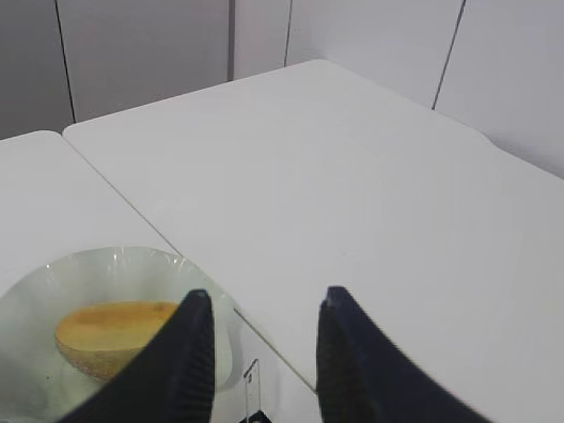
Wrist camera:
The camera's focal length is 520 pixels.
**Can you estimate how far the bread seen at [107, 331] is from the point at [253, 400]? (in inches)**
5.7

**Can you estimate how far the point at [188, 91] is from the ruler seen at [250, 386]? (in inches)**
41.1

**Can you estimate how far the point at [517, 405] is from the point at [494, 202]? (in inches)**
13.5

